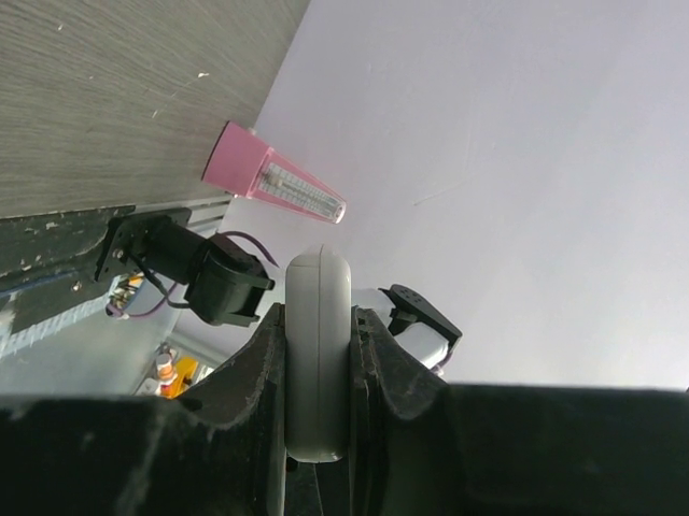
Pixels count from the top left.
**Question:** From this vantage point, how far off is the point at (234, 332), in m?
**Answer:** 0.878 metres.

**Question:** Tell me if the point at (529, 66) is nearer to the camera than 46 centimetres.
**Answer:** No

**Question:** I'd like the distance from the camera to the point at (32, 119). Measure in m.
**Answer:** Close to 0.283 metres.

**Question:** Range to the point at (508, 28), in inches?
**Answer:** I'd say 30.3 inches.

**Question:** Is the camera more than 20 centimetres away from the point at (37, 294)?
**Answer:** Yes

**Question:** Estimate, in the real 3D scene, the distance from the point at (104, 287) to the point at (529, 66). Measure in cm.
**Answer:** Looks like 72.4 centimetres.

